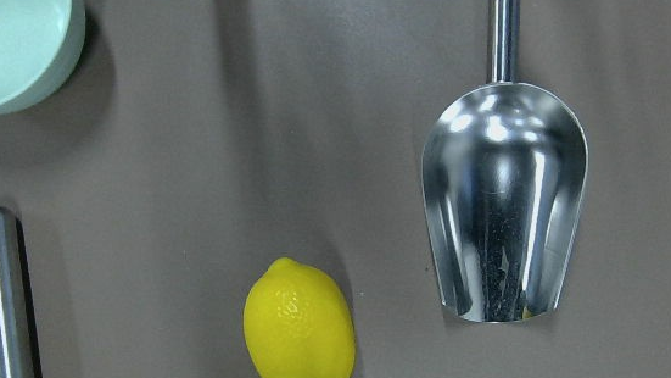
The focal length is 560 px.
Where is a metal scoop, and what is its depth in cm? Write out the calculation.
Location: (504, 160)
Edge pixels: (430, 134), (583, 134)
Size in pixels = 583 - 430 = 153 px
Actual size ≈ 8.8 cm
Distance = focal length · actual size / size in pixels = 560 · 8.8 / 153 = 32.2 cm
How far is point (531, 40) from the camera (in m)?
0.373
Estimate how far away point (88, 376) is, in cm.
38.8
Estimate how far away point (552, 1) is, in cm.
37.3
